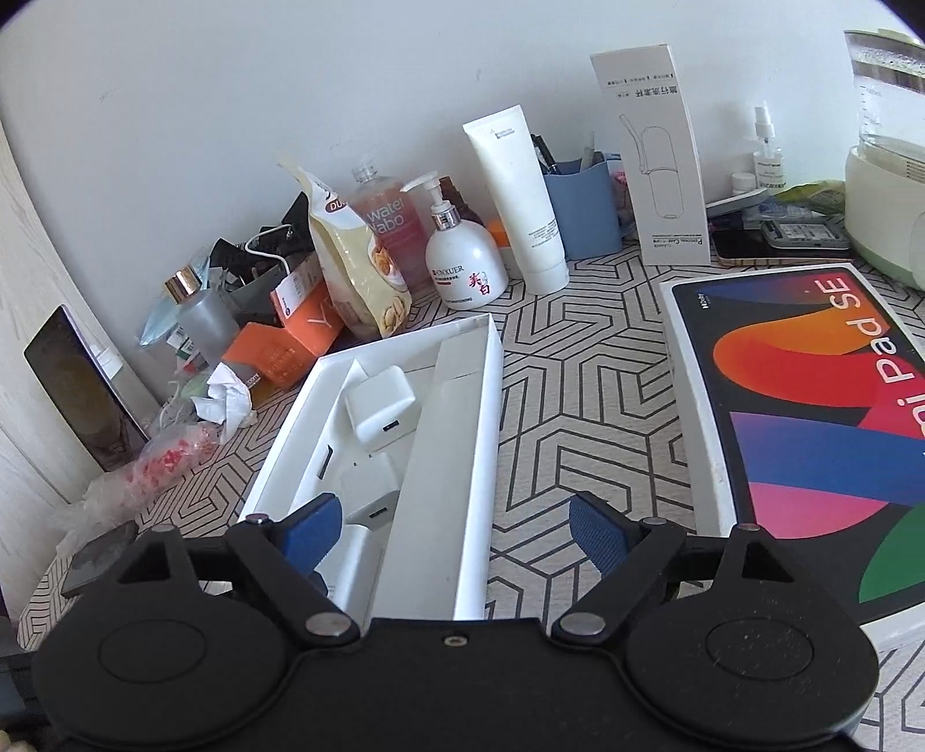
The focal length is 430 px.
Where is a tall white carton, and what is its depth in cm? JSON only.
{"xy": [655, 156], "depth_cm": 30.5}
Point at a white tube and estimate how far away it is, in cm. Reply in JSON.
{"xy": [517, 202], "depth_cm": 35.7}
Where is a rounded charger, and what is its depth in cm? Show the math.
Pixel: (379, 413)
Edge pixels: (351, 425), (413, 393)
Apparent span = √((413 - 351)² + (425 - 393)²) = 70 px
Actual span ≈ 5.2 cm
Depth = focal length × actual span / apparent span = 430 × 5.2 / 70 = 31.9 cm
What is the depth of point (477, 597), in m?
0.192
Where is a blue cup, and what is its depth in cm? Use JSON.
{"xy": [580, 211], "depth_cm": 40.3}
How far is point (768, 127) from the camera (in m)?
0.302
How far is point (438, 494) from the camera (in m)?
0.233
